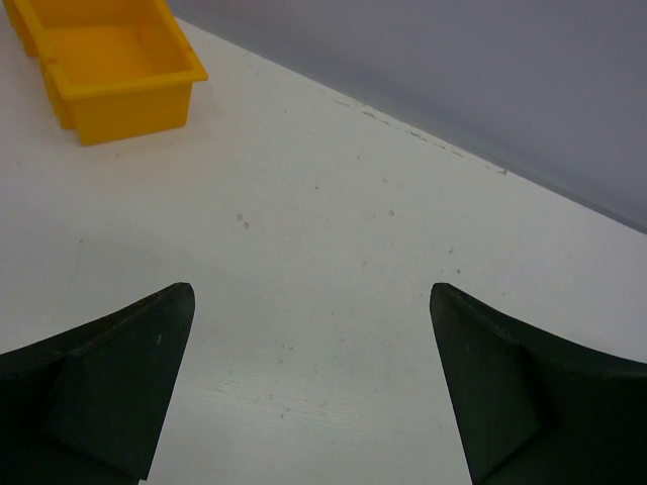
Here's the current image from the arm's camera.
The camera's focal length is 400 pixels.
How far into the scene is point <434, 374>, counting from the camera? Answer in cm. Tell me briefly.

From the lens, point <434, 374> is about 41 cm away.

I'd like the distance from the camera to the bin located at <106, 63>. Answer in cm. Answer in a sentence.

The z-distance from the camera to the bin located at <106, 63> is 41 cm.

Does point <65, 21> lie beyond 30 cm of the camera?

yes

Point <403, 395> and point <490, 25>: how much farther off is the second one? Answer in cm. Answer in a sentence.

Relative to the camera, point <490, 25> is deeper than point <403, 395> by 9 cm.

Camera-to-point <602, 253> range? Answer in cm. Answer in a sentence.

The distance between the camera and point <602, 253> comes out to 62 cm.

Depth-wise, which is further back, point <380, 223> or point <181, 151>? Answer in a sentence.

Between point <181, 151> and point <380, 223>, the one that lies farther from the camera is point <380, 223>.

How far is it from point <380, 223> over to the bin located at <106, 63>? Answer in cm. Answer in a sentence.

The vector from point <380, 223> to the bin located at <106, 63> has a length of 35 cm.

